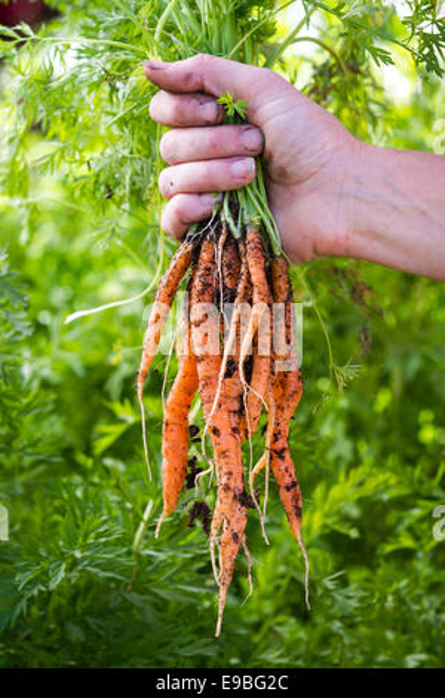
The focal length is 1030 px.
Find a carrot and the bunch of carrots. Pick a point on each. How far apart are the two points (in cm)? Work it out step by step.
Carrot: pixel (223, 435), depth ≈ 55.0 cm
Bunch of carrots: pixel (232, 369), depth ≈ 55.1 cm
Difference across the image ≈ 3.6 cm
Depth difference = 55.1 - 55.0 = 0.1 cm
Distance = √(difference across the image² + depth difference²) = √(3.6² + 0.1²) = 3.6 cm
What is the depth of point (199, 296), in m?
0.55
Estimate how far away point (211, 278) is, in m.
0.55
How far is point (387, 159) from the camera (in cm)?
57.0
